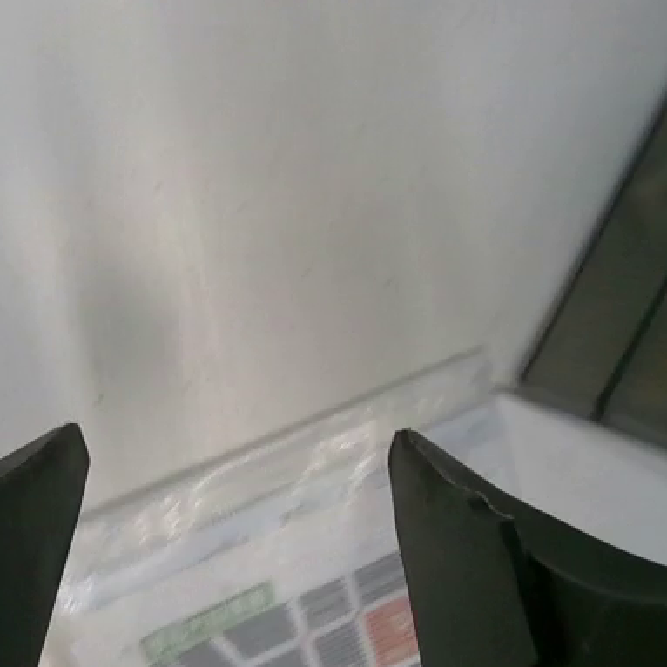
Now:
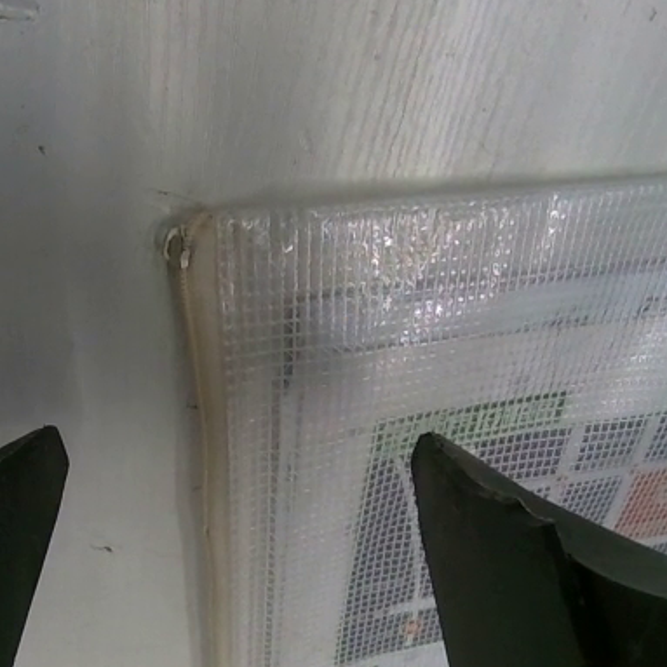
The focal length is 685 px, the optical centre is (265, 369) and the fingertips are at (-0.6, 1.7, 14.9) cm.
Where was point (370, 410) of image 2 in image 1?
[128, 633]
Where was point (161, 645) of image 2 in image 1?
out of view
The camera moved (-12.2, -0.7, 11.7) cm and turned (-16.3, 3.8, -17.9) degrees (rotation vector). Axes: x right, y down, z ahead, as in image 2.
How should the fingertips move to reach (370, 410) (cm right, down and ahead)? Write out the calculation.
Same point in image 1: (128, 633)
Lens distortion: small
Corrected for the turn = (128, 633) rotated by (16.3, -3.8, 17.9) degrees = (47, 373)
Shift in x = 47 − 370 = -323 px
Pixels from centre = 47 − 265 = -218 px
Depth = (focal length × move right − pixels from centre × move ahead) / shift = (685 × (-12.2) − (-218) × 11.7) / (-323) = (-8357 − (-2550.6)) / (-323) = -5806.4 / (-323) = 18.0 cm
Right of the camera = (x − centre x) × depth / focal length = (370 − 265) × 18.0 / 685 = 2.8 cm
Down from the camera = (y − centre y) × depth / focal length = (410 − 369) × 18.0 / 685 = 1.1 cm
From the fingertips = (right, down, depth) − fingertips = (2.8, 1.1, 18.0) − (-0.6, 1.7, 14.9) = (3.4, -0.6, 3.1) cm
If I closed now, would that point be between the fingertips? no
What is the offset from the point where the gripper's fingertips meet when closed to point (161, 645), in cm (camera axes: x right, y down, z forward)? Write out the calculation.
Same point in image 1: out of view, so can't triangulate
Depth by eye ≈ 21.2 cm
Right of the camera = (x − centre x) × depth / focal length = (161 − 265) × 21.2 / 685 = -3.2 cm
Down from the camera = (y − centre y) × depth / focal length = (645 − 369) × 21.2 / 685 = 8.5 cm
From the fingertips = (right, down, depth) − fingertips = (-3.2, 8.5, 21.2) − (-0.6, 1.7, 14.9) = (-2.6, 6.8, 6.3) cm
If I closed now, would that point be between the fingertips? no
